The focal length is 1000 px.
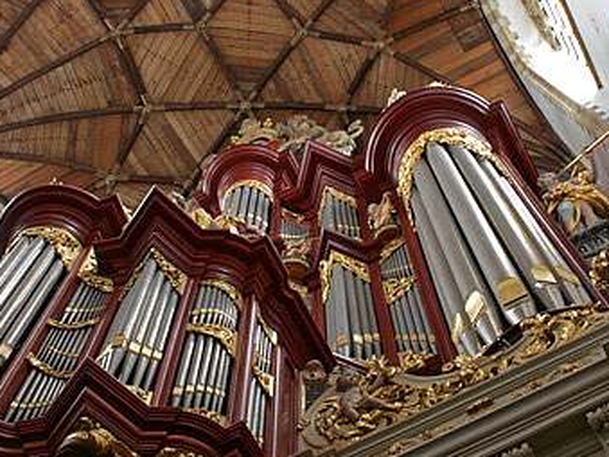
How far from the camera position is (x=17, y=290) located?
8.00m

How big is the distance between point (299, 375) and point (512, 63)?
343 inches

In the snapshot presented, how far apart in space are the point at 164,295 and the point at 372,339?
1.79 m

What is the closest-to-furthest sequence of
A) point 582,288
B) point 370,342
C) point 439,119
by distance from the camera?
1. point 582,288
2. point 370,342
3. point 439,119

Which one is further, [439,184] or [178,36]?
[178,36]

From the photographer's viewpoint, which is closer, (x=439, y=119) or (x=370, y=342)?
(x=370, y=342)

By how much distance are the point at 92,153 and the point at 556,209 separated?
7885 millimetres

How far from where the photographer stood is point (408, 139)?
10.3 meters

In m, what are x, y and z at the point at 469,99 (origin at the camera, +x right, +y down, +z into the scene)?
(1.77, -1.38, 10.65)

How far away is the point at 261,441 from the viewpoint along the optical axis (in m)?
5.77

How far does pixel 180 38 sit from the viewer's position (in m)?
15.4

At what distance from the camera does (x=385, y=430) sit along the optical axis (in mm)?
5406

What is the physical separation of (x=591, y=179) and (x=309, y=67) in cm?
589

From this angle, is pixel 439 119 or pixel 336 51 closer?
pixel 439 119

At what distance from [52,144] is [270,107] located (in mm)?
3399

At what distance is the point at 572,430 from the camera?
4434 mm

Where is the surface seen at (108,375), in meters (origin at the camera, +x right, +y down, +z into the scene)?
(-0.98, 0.73, 5.12)

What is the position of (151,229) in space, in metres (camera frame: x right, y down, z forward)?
(-1.17, 0.00, 7.78)

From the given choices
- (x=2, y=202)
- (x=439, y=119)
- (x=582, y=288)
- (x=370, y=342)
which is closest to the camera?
(x=582, y=288)

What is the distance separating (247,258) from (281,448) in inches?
74.4

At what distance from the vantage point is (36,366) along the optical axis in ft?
21.8

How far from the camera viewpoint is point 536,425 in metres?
4.46

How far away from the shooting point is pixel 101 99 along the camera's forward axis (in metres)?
15.2
